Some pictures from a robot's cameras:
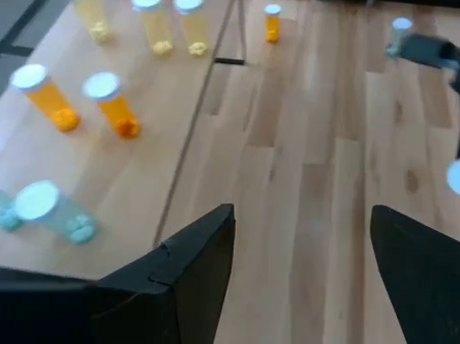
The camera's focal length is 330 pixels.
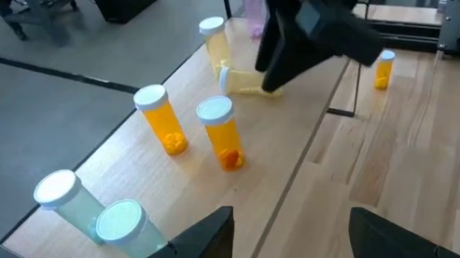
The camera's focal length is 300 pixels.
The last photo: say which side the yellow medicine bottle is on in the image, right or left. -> left
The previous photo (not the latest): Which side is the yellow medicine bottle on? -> left
